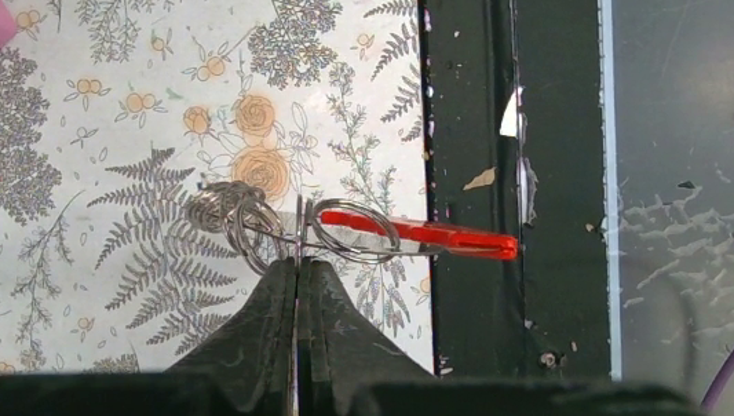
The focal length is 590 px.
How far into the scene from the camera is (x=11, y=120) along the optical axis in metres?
0.383

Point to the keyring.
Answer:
(248, 222)

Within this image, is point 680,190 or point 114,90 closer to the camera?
point 114,90

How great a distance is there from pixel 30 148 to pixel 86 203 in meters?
0.053

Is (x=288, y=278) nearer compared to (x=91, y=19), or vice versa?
(x=288, y=278)

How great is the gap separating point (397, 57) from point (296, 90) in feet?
0.238

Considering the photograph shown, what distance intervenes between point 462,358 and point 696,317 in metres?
0.168

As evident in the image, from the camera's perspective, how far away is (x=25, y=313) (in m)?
0.390

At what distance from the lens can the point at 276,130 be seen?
0.402 meters

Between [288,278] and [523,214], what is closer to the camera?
[288,278]

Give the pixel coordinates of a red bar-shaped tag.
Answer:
[423,234]

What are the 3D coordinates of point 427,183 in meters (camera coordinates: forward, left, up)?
(0.417, -0.041, 0.017)

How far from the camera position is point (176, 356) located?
0.401 meters

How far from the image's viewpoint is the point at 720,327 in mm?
438

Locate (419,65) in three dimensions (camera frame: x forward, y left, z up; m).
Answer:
(0.410, -0.035, 0.098)

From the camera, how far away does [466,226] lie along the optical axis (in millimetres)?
416

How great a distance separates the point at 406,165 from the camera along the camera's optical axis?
1.352 feet

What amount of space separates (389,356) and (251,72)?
0.342 meters

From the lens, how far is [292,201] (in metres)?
0.406
